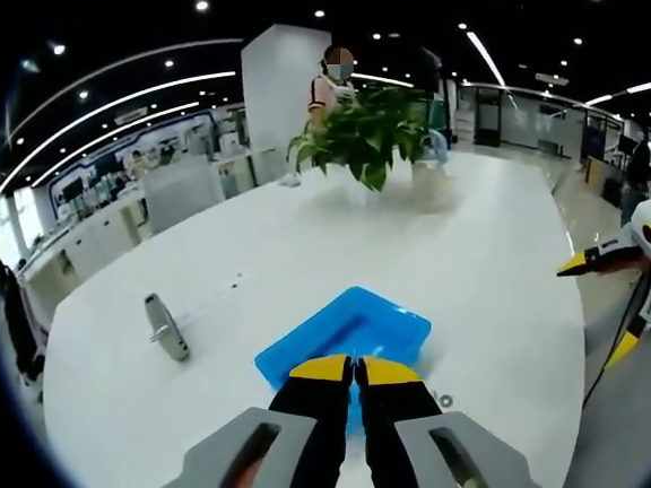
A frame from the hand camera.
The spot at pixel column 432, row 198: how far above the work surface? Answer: 3.6 cm
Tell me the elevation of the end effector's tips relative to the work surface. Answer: 15.9 cm
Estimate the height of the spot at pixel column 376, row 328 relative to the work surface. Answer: 0.0 cm
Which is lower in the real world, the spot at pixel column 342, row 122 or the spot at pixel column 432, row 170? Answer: The spot at pixel column 432, row 170
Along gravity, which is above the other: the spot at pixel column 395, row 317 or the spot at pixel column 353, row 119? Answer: The spot at pixel column 353, row 119
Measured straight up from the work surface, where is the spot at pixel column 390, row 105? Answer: 28.5 cm
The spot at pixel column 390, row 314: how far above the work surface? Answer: 3.8 cm
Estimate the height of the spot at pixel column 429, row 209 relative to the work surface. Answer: 0.0 cm
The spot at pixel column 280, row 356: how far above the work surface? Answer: 3.7 cm
